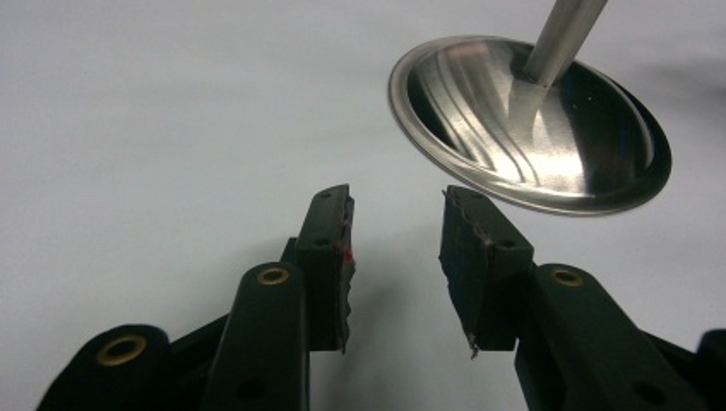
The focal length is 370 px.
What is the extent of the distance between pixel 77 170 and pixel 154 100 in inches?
1.91

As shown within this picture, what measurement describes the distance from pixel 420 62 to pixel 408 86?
2.4 centimetres

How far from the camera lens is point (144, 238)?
127 mm

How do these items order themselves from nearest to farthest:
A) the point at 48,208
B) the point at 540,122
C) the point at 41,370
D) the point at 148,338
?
the point at 148,338, the point at 41,370, the point at 48,208, the point at 540,122

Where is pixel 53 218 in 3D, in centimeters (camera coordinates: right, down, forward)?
(-10.7, 0.4, 12.8)

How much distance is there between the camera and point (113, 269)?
119 mm

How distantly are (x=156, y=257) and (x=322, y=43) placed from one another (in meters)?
0.16

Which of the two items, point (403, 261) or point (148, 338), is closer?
point (148, 338)

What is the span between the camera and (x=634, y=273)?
0.462 ft

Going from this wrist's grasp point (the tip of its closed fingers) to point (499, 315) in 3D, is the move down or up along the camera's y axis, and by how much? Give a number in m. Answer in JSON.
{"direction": "down", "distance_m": 0.020}

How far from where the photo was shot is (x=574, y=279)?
6.5 cm

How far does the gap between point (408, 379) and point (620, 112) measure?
17.0 cm

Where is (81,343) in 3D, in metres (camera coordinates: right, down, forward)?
(-0.080, 0.039, 0.105)

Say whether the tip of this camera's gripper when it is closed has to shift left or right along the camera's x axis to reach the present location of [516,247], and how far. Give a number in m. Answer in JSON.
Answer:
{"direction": "right", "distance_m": 0.018}

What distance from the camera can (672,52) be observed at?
26.8 cm

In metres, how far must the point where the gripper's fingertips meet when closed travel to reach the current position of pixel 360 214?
0.03

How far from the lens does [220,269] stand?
123 mm

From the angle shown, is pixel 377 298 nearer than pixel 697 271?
Yes

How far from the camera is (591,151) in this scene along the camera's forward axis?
0.562ft

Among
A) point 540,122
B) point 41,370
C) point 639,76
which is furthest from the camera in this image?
point 639,76

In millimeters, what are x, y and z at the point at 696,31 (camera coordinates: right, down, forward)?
(267, -140, 297)

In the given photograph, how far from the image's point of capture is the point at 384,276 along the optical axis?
0.13 meters

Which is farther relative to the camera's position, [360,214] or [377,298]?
[360,214]

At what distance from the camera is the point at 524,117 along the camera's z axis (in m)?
0.18

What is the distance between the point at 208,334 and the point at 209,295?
0.06 m

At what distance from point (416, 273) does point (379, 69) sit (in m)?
0.13

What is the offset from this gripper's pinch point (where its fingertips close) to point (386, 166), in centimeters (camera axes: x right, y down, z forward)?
(0.0, -1.9, 5.0)
